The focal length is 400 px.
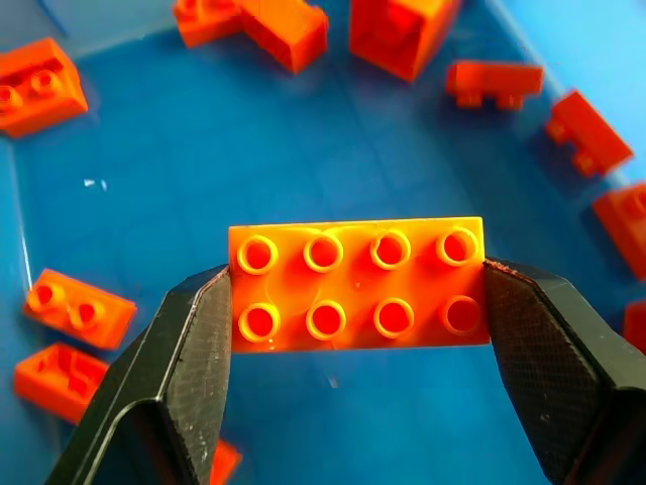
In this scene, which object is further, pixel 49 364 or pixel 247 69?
pixel 247 69

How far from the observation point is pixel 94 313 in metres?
0.12

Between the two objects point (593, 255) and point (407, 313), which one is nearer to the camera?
point (407, 313)

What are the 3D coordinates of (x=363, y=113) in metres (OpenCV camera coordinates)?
(0.017, -0.049, 0.152)

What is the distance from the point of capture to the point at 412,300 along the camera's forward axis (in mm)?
93

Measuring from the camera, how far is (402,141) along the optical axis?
14.8 cm

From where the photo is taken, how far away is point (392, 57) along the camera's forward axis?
152 millimetres

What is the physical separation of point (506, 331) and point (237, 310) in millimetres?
60

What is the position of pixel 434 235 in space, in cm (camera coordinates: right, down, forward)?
(2.8, -0.2, 9.4)

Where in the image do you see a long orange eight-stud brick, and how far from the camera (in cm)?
(359, 265), 9.4 cm

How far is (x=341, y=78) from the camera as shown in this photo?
0.16m

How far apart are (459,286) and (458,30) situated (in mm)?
119

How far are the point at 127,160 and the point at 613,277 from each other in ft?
0.57

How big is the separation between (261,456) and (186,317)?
67mm

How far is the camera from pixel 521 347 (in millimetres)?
77

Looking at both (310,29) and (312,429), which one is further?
(310,29)

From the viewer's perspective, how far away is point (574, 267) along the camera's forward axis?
13.1 centimetres

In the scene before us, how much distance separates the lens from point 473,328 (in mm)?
92
